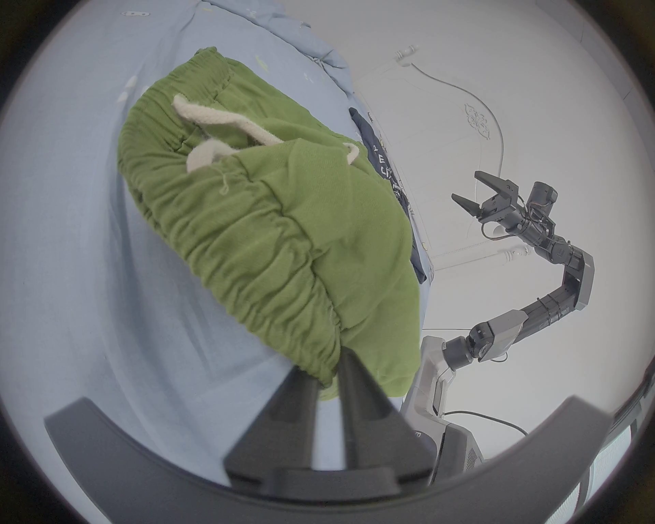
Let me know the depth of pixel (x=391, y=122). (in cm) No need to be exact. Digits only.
83

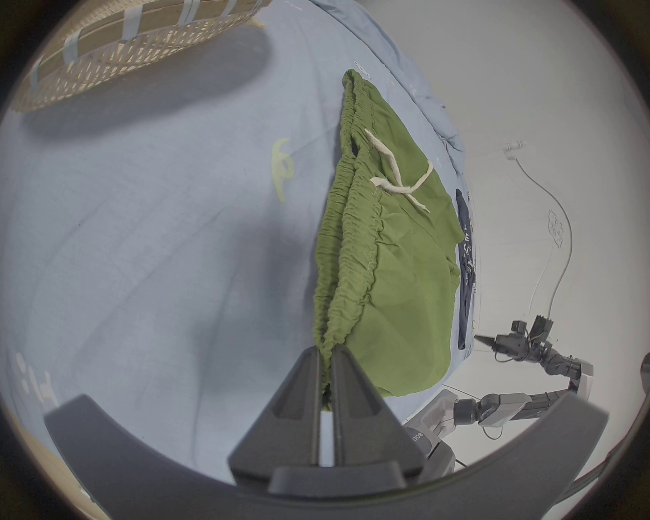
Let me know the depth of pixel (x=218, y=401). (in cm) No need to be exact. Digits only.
8

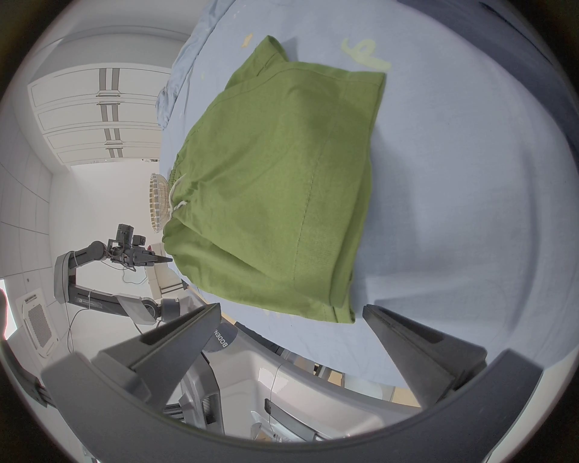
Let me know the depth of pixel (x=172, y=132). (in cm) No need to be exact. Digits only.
52

